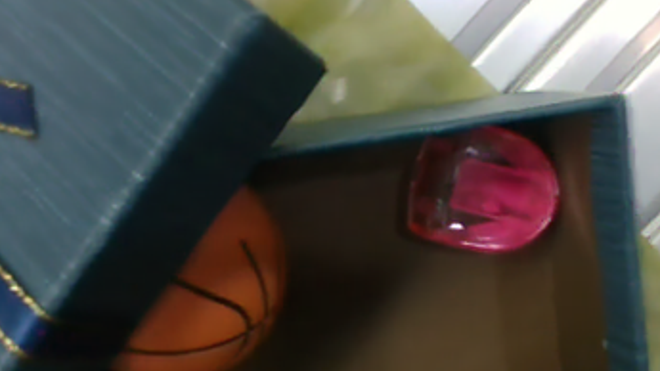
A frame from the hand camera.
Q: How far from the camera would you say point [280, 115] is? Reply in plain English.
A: The estimated depth of point [280, 115] from the camera is 7 inches.
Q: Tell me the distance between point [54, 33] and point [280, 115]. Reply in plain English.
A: The real-world distance between point [54, 33] and point [280, 115] is approximately 2 inches.
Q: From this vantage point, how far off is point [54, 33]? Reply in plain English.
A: Judging by eye, point [54, 33] is 7 inches from the camera.
